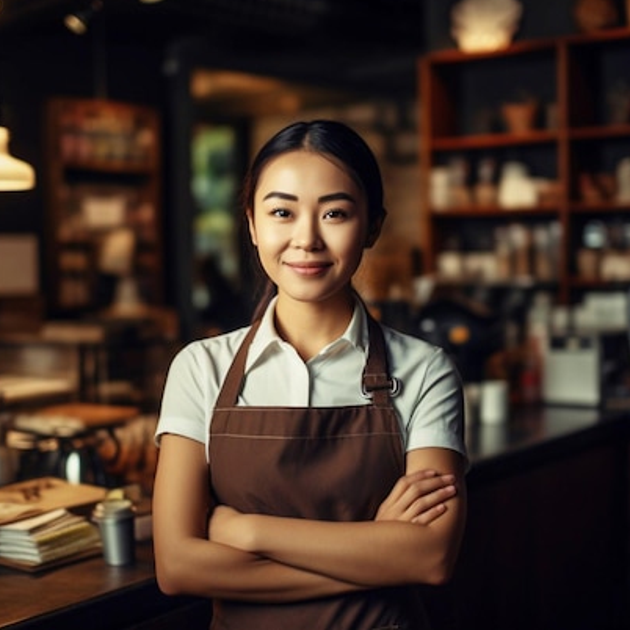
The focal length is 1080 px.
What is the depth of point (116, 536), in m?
2.199
